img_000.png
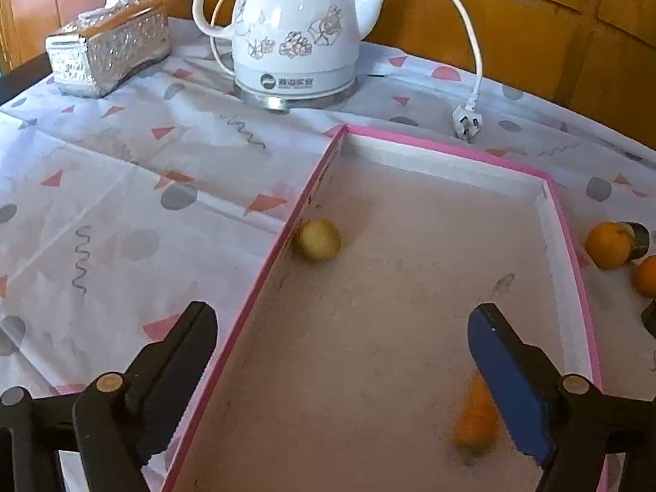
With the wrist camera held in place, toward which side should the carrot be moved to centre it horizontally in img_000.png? Left.
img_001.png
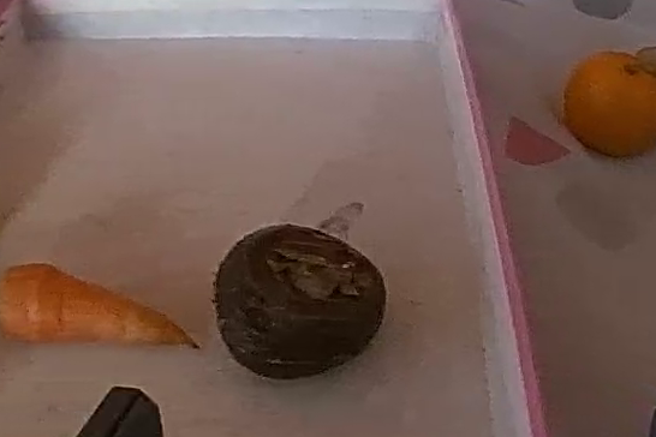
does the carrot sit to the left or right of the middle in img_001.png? Left.
